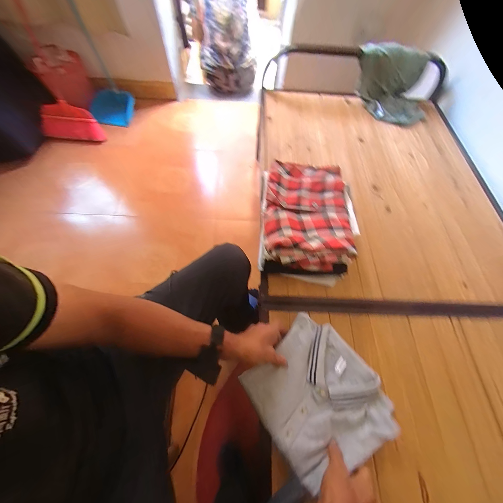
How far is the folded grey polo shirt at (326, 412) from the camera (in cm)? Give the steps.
Opposite edges: (280, 342), (363, 464)
Actual size: about 29.8 cm
Size in the image = sqrt((363 - 280)^2 + (464 - 342)^2) = 148 px
Focal length: about 210 px
Distance = focal length * actual size / size in the image = 210 * 29.8 / 148 = 42.3 cm
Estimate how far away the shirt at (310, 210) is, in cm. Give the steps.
Opposite edges: (310, 165), (310, 271)
Actual size: about 27.3 cm
Size in the image = 271 - 165 = 106 px
Distance = focal length * actual size / size in the image = 210 * 27.3 / 106 = 54.1 cm
